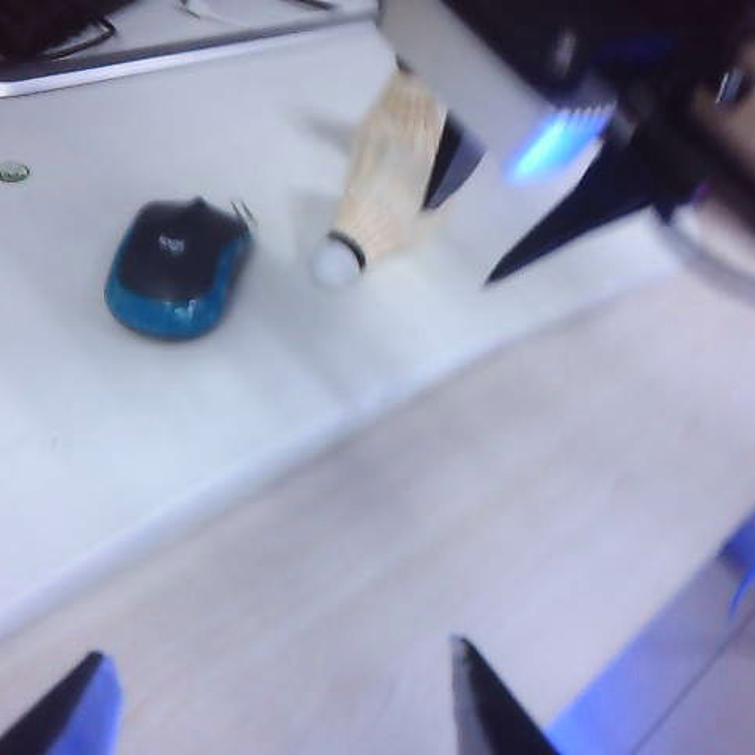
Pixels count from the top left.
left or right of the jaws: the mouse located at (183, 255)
left

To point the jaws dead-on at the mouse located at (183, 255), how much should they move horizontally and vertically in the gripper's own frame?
left by 7.1cm and down by 3.1cm

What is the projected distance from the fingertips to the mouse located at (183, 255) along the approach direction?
25.1cm

